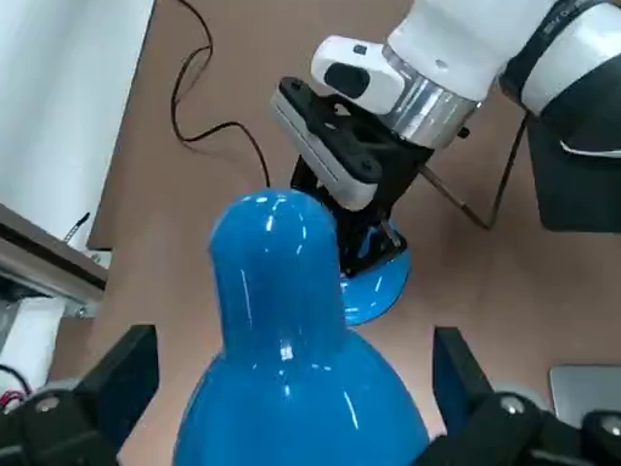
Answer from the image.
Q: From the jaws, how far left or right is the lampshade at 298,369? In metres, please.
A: right: 0.001
